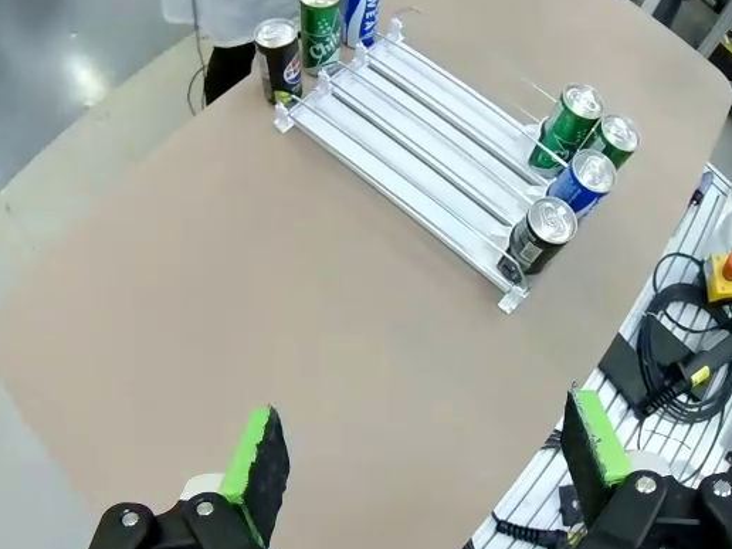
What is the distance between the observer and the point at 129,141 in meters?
1.693

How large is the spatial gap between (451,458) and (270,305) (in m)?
0.262

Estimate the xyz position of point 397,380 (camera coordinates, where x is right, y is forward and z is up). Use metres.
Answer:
(0.034, 0.546, -0.115)

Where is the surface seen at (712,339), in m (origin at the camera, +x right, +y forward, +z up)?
(0.558, 0.690, -0.103)

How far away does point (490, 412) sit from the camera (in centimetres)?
53.9

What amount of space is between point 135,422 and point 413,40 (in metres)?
0.643

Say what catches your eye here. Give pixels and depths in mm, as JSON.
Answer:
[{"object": "brown table", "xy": [214, 291], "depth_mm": 570}, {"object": "white rack", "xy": [412, 136], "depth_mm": 649}]

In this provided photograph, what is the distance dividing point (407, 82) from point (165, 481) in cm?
59.3

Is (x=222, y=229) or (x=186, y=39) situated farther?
(x=186, y=39)

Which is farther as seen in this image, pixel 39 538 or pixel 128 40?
pixel 128 40

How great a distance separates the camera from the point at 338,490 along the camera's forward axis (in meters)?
0.503

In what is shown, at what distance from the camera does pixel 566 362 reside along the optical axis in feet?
1.843

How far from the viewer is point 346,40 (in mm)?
689

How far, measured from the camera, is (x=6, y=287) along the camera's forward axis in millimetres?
1486

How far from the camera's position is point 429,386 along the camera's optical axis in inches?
21.47

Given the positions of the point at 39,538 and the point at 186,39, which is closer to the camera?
the point at 39,538

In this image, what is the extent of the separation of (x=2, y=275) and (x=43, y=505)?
796mm

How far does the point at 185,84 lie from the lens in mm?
1792
